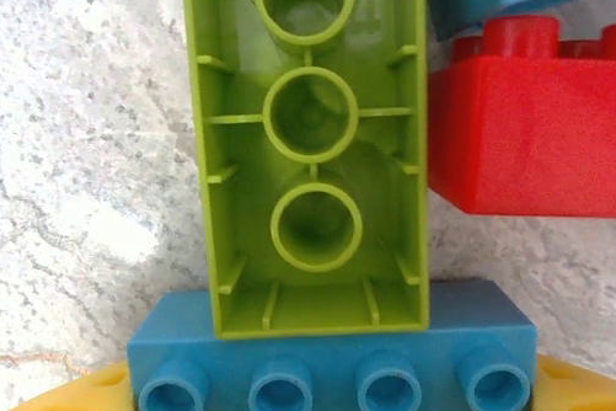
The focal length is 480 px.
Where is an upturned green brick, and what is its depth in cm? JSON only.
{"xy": [303, 116], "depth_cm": 8.0}
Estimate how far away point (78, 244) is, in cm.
9.1
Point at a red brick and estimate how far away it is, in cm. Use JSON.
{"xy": [571, 121], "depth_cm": 5.7}
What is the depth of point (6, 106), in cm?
8.6
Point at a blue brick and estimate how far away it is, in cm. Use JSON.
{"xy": [332, 380], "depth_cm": 7.5}
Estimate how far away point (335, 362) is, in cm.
7.4
